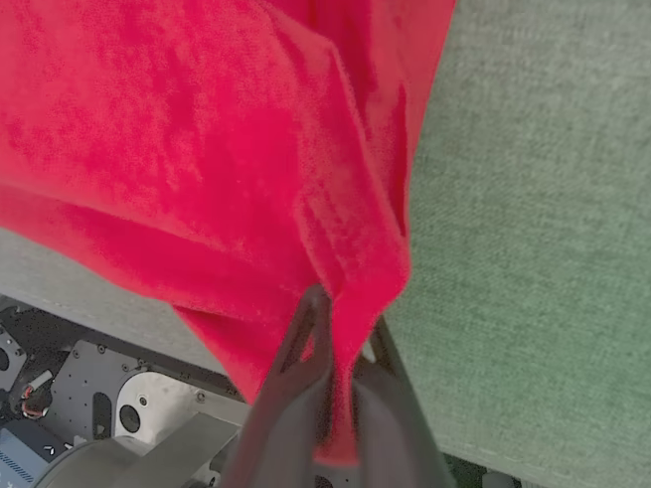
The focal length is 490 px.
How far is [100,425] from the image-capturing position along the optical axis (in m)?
0.445

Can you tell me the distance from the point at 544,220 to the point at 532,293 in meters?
0.015

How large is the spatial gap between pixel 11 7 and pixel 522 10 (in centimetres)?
10.3

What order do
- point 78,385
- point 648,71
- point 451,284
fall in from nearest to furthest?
1. point 648,71
2. point 451,284
3. point 78,385

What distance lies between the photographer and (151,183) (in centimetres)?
10.1

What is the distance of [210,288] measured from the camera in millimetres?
111

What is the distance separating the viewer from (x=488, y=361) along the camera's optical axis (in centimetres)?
10.4

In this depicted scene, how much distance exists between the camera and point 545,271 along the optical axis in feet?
0.301

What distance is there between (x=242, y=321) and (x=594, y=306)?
2.85 inches

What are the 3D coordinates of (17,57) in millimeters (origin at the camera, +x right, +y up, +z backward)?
(-67, 41, -103)

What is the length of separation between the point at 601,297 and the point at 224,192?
75 millimetres

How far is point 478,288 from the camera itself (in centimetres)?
9.9

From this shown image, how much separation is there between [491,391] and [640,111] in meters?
0.063

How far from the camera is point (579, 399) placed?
0.321 ft

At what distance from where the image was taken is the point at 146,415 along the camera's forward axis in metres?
0.407

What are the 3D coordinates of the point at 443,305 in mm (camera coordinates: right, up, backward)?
(25, -13, -104)

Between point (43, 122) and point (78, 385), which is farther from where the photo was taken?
point (78, 385)

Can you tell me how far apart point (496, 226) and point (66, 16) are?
95 mm

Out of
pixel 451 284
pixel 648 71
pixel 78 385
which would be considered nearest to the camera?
pixel 648 71

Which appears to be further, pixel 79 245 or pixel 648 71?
pixel 79 245

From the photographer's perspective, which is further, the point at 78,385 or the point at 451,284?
the point at 78,385

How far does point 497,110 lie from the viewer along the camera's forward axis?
85mm

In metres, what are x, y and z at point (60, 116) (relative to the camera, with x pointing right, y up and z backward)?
(-0.057, 0.027, -0.104)
